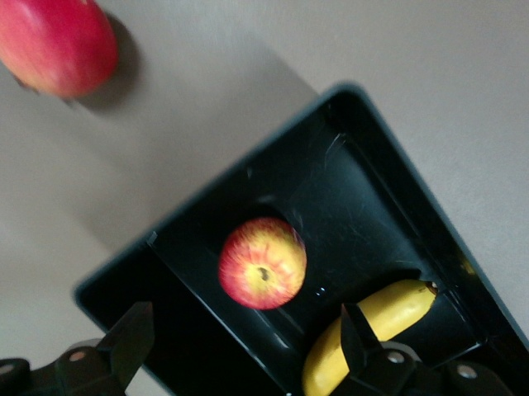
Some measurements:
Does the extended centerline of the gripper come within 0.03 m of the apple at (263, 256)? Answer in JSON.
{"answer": true}
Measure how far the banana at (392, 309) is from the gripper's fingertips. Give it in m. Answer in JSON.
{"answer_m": 0.181}
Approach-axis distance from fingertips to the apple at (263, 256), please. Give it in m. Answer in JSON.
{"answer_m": 0.087}
